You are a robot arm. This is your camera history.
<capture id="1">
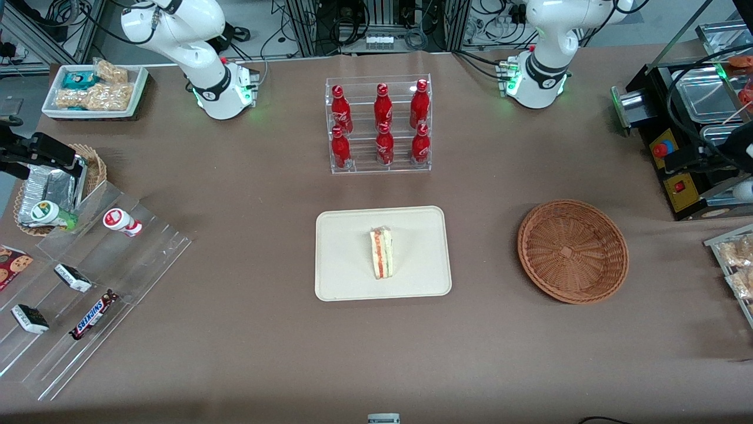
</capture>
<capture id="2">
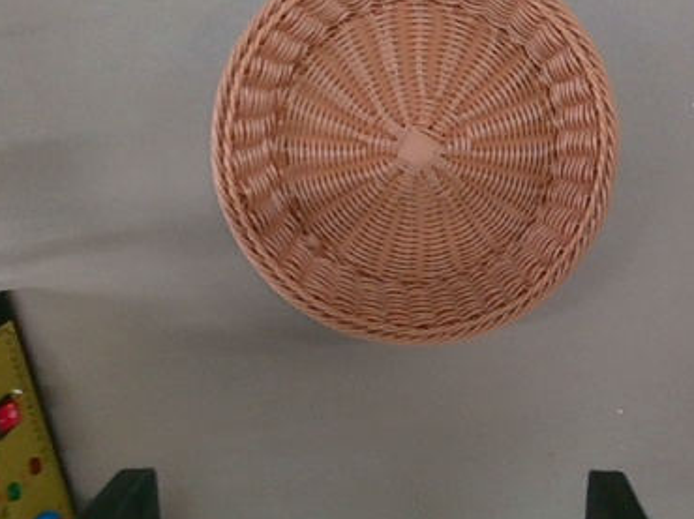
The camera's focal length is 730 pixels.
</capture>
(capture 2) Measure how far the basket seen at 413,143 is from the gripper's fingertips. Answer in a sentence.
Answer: The straight-line distance between the gripper tips and the basket seen at 413,143 is 42.2 centimetres.
